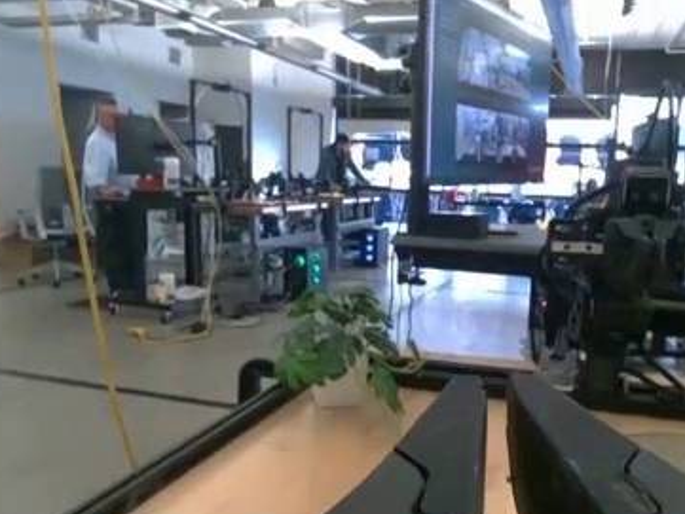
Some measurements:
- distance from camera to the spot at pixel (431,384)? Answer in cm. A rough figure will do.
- roughly 81 centimeters
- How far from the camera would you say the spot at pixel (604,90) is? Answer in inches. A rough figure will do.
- roughly 200 inches
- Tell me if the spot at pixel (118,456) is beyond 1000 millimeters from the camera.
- yes
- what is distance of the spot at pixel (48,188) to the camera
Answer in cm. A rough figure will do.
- roughly 600 centimeters
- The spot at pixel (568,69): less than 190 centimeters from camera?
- no
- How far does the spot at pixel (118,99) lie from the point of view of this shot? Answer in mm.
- roughly 5663 millimeters
